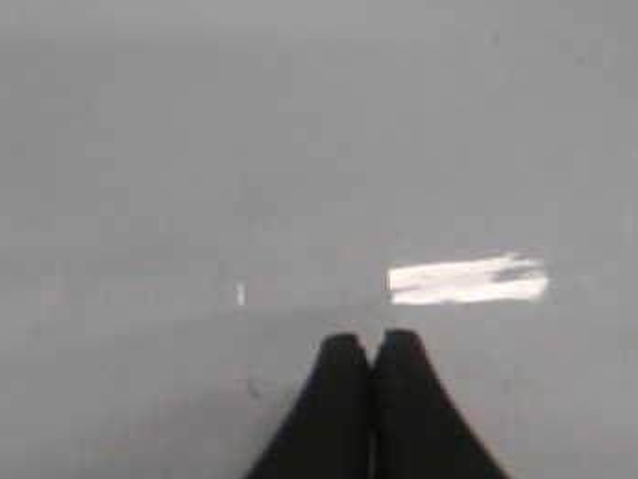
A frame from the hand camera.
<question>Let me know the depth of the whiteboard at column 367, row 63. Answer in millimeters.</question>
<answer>Maybe 149 mm.</answer>
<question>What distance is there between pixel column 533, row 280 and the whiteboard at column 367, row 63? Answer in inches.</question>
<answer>My estimate is 1.8 in.</answer>
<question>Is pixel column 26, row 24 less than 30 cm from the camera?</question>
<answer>Yes.</answer>
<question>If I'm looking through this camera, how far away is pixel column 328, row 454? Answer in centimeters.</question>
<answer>Looks like 8.6 cm.</answer>
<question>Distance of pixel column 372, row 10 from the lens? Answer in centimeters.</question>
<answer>Pixel column 372, row 10 sits about 14.8 cm away.</answer>
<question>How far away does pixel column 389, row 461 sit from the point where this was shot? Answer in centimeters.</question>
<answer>Estimated at 8.5 cm.</answer>
